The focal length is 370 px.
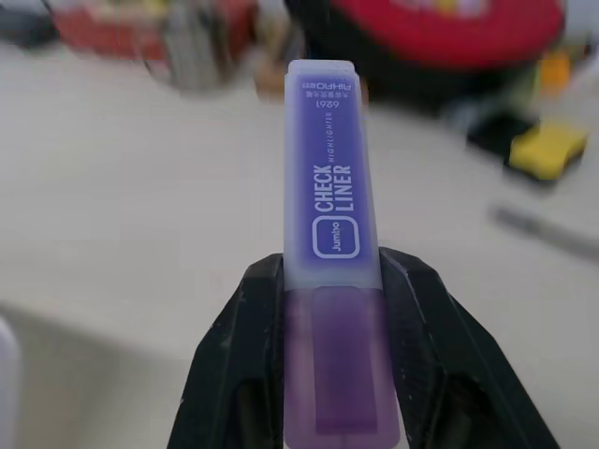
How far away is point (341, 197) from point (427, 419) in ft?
0.180

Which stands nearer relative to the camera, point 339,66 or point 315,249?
point 315,249

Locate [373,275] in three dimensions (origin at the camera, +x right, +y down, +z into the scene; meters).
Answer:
(0.018, 0.012, 0.089)

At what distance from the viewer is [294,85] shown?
11.5 cm

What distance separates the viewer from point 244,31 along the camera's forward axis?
463 millimetres

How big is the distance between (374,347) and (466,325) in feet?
0.077

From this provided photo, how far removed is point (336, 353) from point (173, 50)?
1.262 feet

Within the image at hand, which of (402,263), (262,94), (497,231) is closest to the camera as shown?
(402,263)

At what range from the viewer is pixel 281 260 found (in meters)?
0.094

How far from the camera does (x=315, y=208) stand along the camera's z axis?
9.6 centimetres

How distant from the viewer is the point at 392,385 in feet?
0.264

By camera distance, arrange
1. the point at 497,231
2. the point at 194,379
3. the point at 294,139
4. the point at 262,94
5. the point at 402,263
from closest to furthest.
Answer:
the point at 194,379
the point at 402,263
the point at 294,139
the point at 497,231
the point at 262,94

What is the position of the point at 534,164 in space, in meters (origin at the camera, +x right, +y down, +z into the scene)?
(0.181, -0.049, 0.279)

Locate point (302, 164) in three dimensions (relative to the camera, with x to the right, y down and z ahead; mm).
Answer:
(1, -18, 102)

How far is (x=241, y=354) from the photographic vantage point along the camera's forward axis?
2.44 inches

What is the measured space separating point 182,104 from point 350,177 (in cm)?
33.3

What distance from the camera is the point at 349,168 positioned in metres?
0.102

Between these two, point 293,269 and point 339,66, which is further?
point 339,66

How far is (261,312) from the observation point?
0.230ft

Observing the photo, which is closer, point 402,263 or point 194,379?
point 194,379

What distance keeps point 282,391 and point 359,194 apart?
0.178 ft

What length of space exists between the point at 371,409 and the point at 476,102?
335 mm

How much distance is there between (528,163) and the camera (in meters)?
0.281
